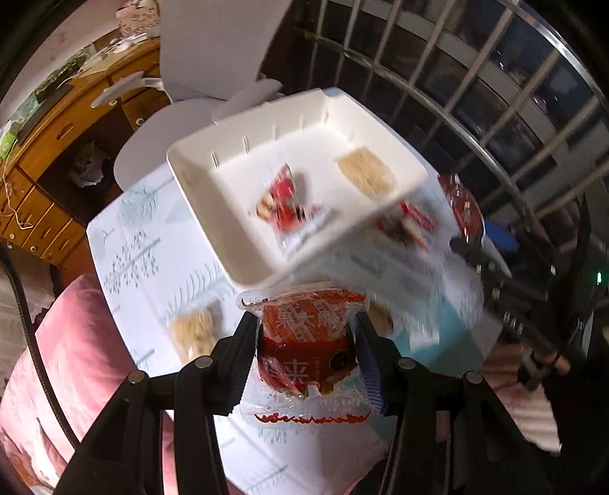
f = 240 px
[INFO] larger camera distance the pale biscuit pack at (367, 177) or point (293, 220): The pale biscuit pack at (367, 177).
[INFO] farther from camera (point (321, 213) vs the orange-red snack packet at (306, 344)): Point (321, 213).
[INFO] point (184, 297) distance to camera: 30.9 cm.
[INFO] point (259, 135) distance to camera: 38.6 cm.
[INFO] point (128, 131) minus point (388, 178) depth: 60.9 cm.
